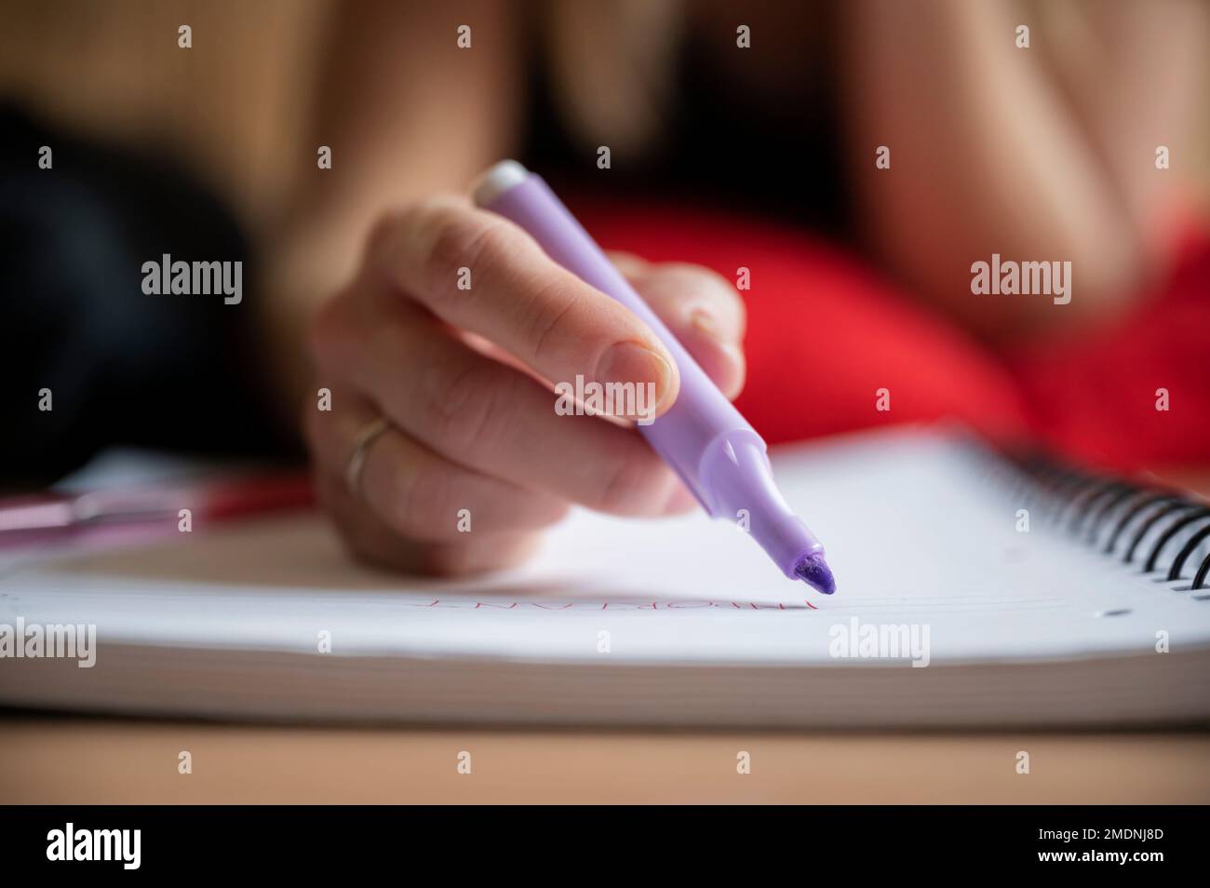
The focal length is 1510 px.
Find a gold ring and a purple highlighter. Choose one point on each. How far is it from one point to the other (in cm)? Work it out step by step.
Gold ring: pixel (361, 452), depth ≈ 35.7 cm
Purple highlighter: pixel (700, 400), depth ≈ 30.3 cm
Gap in the image plane ≈ 7.7 cm
Depth gap = 35.7 − 30.3 = 5.4 cm
Straight-line distance = √(gap in the image plane² + depth gap²) = √(7.7² + 5.4²) = 9.4 cm
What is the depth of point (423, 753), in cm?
26.6
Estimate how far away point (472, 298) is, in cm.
32.3
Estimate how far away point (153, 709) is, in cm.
27.9
